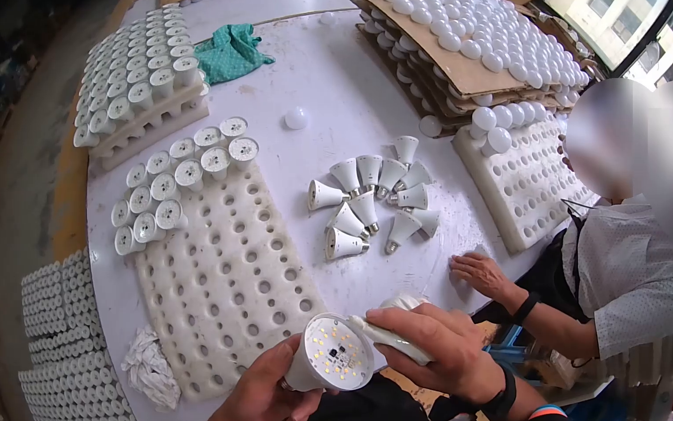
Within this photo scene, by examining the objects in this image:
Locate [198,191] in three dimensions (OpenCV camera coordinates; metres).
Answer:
(-0.316, -0.047, 0.564)

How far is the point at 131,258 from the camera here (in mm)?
516

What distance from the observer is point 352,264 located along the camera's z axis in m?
0.580

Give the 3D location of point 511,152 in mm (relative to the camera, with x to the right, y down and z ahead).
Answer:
(515, -177, 667)

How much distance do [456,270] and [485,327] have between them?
3.438ft

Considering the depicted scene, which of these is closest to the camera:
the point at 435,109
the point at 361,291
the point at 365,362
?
the point at 365,362

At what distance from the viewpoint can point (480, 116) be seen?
1.964 feet

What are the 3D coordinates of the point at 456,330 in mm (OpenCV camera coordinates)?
(87, 85, 168)

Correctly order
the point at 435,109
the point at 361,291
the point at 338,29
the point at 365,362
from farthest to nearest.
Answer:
the point at 338,29
the point at 435,109
the point at 361,291
the point at 365,362

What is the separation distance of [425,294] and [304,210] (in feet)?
1.109

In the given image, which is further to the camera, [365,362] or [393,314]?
[365,362]

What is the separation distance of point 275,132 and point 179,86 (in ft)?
0.973

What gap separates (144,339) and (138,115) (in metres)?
0.539

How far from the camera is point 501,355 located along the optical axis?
1107mm

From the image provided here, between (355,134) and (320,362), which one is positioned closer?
(320,362)

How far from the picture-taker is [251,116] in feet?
2.312

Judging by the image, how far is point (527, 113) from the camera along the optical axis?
24.39 inches

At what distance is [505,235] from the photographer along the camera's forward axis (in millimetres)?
621

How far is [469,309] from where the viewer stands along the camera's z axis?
21.97 inches

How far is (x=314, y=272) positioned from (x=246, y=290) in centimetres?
14.8

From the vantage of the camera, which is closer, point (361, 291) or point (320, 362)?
point (320, 362)

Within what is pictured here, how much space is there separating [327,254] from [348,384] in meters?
0.403

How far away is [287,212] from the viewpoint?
61.1 cm
